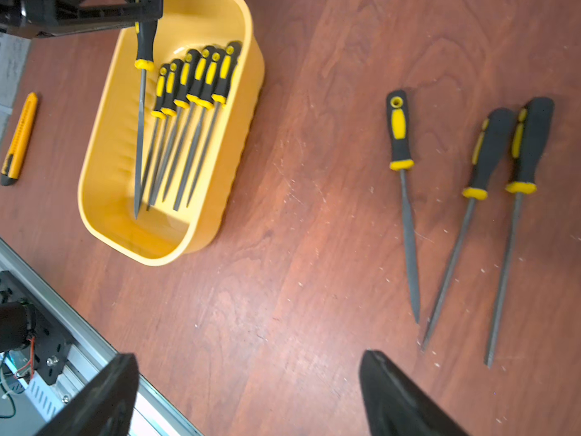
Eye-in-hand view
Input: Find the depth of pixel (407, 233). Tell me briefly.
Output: Depth: 0.241 m.
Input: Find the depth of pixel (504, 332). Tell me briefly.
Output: Depth: 0.224 m.
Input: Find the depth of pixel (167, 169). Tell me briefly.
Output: Depth: 0.317 m.
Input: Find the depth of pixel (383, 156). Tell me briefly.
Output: Depth: 0.253 m.
